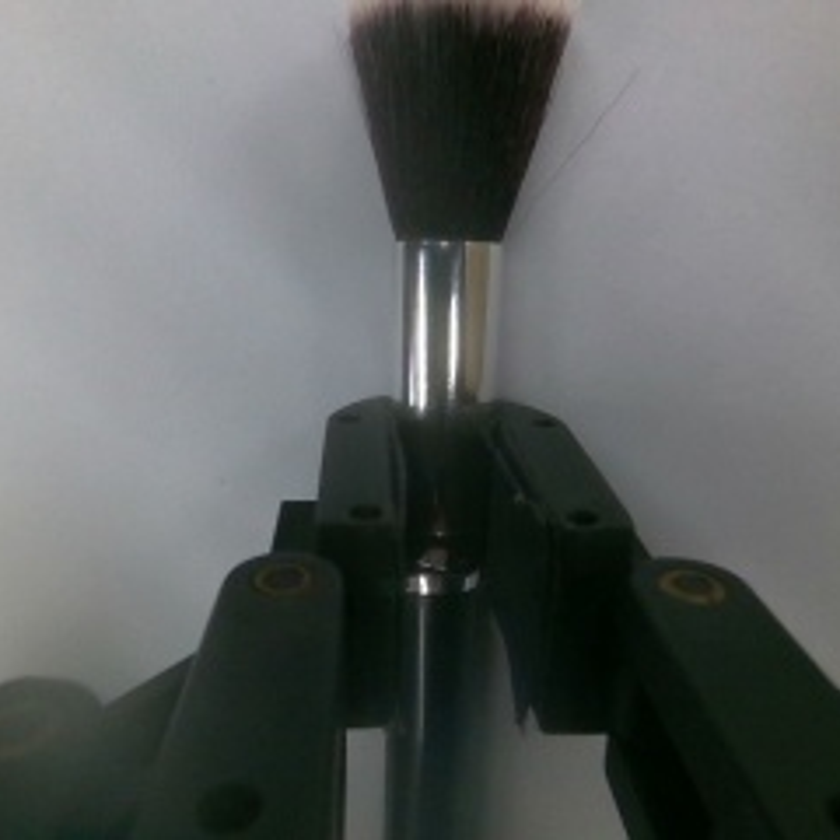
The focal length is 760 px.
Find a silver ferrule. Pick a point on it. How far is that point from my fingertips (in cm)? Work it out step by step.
Where the fingertips would meet: pixel (433, 462), depth ≈ 11.2 cm
Silver ferrule: pixel (449, 267), depth ≈ 8.2 cm
Forward = object depth − fingertip depth = 8.2 − 11.2 = -3.0 cm
Right of the fingertips ≈ -0.1 cm
Down from the fingertips ≈ -2.3 cm
Straight-line distance = √(forward² + right² + down²) = √((-3.0)² + (-0.1)² + (-2.3)²) = 3.8 cm
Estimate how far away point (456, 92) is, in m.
0.076
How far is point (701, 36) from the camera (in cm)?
9.4
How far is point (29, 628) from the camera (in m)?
0.127
